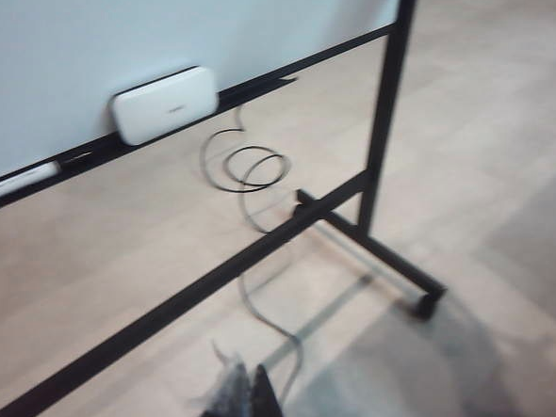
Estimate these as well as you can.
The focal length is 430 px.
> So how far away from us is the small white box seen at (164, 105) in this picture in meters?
0.51m.
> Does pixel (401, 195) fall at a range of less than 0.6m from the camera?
No.
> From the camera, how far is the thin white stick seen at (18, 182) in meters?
0.45m.
